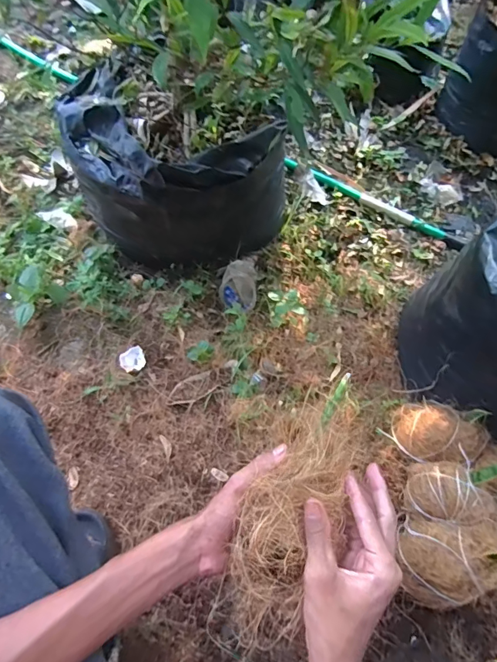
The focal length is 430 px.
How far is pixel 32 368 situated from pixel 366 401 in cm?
56.1

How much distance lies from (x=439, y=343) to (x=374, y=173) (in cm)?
56.4

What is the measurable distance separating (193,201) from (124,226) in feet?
0.486

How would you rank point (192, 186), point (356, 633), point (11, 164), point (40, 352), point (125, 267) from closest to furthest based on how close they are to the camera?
point (356, 633) < point (192, 186) < point (40, 352) < point (125, 267) < point (11, 164)

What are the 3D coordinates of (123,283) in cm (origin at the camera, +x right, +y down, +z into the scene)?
(-23.7, -9.1, 81.6)

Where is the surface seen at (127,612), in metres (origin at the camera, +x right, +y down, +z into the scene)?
(-0.094, 0.221, 0.336)

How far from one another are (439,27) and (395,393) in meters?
1.008

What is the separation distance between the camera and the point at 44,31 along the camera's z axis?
1249mm

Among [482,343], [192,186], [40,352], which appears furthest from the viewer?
[40,352]

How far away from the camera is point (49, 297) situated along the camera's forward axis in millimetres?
753

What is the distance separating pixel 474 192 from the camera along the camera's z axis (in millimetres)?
1050

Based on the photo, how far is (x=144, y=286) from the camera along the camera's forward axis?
82.2cm

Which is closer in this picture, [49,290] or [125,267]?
[49,290]

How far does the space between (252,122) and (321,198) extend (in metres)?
0.311

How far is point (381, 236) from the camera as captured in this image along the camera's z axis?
930mm

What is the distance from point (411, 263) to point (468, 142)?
0.443 metres

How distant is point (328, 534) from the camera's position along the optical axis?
12.97 inches

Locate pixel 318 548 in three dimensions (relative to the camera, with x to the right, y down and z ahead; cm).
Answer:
(5.3, 16.3, 32.2)

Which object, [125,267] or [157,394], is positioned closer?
[157,394]

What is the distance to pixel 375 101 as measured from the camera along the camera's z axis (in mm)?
1200

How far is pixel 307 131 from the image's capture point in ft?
3.676

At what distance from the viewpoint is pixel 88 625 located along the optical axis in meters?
0.316

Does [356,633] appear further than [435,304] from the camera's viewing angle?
No
